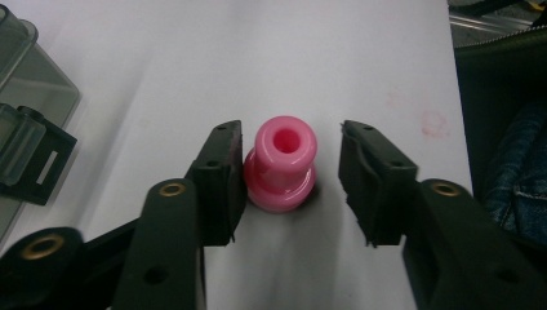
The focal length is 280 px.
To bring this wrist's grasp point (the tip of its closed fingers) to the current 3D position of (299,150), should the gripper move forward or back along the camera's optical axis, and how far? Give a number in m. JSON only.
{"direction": "back", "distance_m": 0.036}

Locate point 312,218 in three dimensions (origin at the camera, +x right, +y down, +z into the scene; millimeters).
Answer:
(15, 24, 106)

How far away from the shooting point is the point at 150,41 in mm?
134

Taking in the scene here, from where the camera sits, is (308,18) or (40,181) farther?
(308,18)

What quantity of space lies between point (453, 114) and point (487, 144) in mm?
107

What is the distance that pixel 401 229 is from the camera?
65 millimetres

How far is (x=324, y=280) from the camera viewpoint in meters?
0.098

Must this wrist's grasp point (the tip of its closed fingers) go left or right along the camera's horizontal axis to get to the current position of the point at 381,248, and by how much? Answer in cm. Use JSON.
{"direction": "right", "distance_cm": 3.0}

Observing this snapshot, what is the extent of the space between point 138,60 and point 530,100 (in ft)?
0.892

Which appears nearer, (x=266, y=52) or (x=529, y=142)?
(x=266, y=52)

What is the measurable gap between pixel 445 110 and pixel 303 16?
8.5cm

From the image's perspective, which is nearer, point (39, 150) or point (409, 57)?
point (39, 150)

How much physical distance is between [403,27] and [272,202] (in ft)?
0.401

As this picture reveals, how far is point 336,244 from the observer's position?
0.337 ft

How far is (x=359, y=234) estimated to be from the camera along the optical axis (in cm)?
10.5

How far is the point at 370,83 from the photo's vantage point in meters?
0.133

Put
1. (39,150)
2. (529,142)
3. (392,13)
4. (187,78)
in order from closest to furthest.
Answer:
(39,150) → (187,78) → (392,13) → (529,142)

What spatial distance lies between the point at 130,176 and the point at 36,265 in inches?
2.49

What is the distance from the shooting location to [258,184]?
0.088m

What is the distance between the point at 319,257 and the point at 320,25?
0.114 metres

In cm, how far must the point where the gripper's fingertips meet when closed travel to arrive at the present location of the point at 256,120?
2.9

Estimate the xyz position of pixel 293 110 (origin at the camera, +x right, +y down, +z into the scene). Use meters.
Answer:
(0.009, -0.019, 0.124)

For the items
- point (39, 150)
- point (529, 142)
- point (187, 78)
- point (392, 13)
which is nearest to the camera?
point (39, 150)

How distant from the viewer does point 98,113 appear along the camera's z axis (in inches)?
4.64

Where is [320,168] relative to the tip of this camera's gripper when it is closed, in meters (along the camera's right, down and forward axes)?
(0.009, -0.001, 0.002)

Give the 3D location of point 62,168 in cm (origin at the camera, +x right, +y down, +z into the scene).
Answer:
(-7.7, 0.5, 10.2)

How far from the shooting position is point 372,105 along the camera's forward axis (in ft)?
0.419
